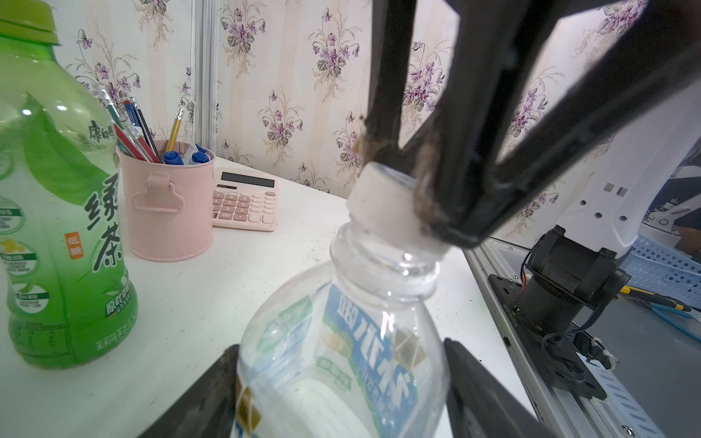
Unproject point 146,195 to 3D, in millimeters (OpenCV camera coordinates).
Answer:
(-208, -20, 256)

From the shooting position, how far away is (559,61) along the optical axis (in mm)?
521

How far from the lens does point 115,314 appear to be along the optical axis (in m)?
0.189

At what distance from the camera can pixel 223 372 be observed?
82mm

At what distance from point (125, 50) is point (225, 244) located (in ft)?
1.427

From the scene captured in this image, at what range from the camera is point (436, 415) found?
7.8 cm

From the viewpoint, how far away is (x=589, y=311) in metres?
0.343

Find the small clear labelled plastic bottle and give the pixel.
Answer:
[341,352]

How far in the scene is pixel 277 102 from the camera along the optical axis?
653 millimetres

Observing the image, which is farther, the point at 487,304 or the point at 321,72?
the point at 321,72

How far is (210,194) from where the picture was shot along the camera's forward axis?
311mm

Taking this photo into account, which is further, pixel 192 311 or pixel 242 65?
pixel 242 65

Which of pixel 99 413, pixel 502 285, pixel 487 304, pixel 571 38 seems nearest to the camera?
pixel 99 413

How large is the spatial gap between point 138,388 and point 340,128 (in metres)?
0.592

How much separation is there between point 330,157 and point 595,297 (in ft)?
1.868

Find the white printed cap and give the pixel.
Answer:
[391,208]

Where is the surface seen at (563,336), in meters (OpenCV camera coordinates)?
(0.301, 0.156, 0.340)

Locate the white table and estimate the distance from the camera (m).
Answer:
[190,303], 0.253 m

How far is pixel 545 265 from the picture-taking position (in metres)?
0.337

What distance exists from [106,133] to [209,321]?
0.171 meters
